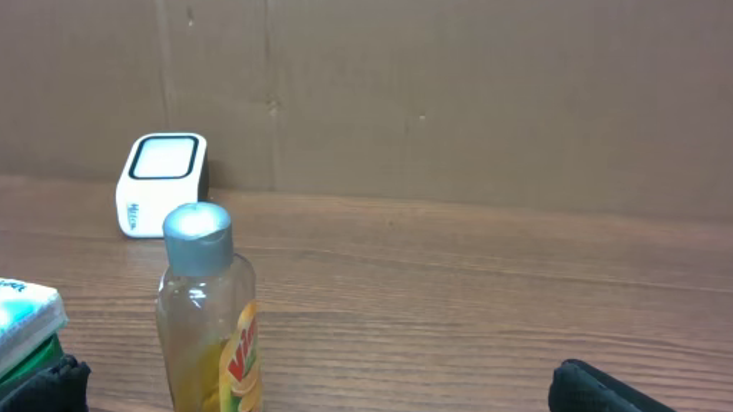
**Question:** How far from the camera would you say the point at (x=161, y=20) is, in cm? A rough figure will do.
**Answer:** The estimated depth of the point at (x=161, y=20) from the camera is 57 cm.

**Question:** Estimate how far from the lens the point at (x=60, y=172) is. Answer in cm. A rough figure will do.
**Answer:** From where the picture was taken, the point at (x=60, y=172) is about 67 cm away.

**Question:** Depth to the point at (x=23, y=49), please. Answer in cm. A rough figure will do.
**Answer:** Relative to the camera, the point at (x=23, y=49) sits at a depth of 60 cm.

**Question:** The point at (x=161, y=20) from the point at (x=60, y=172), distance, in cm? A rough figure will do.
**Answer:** The straight-line distance between the point at (x=161, y=20) and the point at (x=60, y=172) is 29 cm.

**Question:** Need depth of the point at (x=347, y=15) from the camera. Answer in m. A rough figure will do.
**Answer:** In camera coordinates, the point at (x=347, y=15) has a depth of 0.55 m.

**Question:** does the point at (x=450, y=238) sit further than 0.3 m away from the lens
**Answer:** Yes

